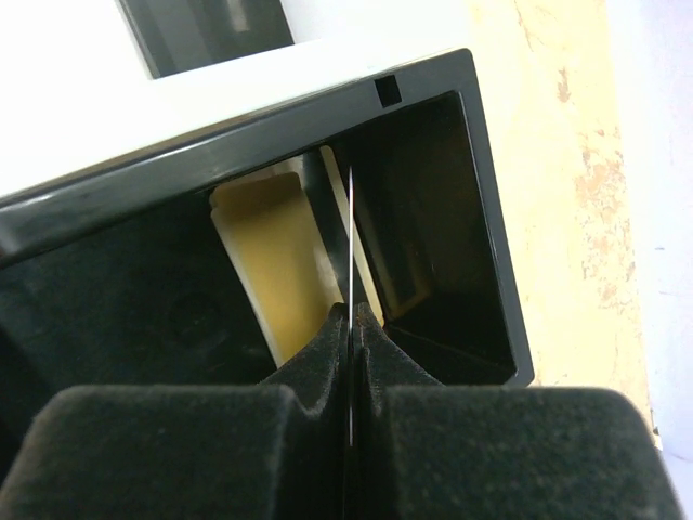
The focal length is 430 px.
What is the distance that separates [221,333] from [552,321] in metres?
0.245

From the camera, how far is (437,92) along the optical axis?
4.51 inches

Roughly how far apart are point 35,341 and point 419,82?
0.139m

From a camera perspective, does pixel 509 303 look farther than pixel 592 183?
No

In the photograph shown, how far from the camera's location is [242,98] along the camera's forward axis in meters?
0.085

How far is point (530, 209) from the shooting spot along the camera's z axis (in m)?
0.278

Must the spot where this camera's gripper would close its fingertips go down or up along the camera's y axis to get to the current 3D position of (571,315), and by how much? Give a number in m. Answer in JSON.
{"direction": "down", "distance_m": 0.023}

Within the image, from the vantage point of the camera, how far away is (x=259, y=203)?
163 millimetres

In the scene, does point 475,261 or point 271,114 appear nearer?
point 271,114

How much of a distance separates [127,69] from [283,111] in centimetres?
8.2

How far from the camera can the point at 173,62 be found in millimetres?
142

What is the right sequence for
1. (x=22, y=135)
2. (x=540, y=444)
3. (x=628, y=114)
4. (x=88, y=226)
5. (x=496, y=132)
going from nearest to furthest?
1. (x=540, y=444)
2. (x=88, y=226)
3. (x=22, y=135)
4. (x=496, y=132)
5. (x=628, y=114)

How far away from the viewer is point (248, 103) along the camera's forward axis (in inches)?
3.38

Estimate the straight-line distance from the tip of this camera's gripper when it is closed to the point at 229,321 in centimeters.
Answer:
5.1

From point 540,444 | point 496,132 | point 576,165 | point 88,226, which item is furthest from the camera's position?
point 576,165

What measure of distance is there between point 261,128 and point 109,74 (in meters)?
0.083

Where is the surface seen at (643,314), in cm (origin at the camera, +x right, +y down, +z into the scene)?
(28.0, 4.7, 40.6)

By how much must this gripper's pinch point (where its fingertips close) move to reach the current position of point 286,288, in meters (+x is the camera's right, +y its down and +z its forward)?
(-0.026, -0.006, 0.025)

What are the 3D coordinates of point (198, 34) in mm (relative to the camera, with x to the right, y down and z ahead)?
(-53, -80, 145)

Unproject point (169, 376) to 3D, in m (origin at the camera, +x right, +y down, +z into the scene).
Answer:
(-0.068, 0.041, 0.156)

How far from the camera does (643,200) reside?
14.54 inches

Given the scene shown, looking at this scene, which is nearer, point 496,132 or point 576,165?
point 496,132

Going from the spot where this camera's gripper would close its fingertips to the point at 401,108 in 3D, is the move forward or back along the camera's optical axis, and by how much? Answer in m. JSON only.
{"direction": "back", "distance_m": 0.039}

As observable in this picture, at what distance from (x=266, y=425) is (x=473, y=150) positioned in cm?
11.3

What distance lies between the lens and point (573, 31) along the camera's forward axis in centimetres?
28.2

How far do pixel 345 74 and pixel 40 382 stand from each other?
133 mm

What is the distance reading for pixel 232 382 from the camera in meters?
0.170
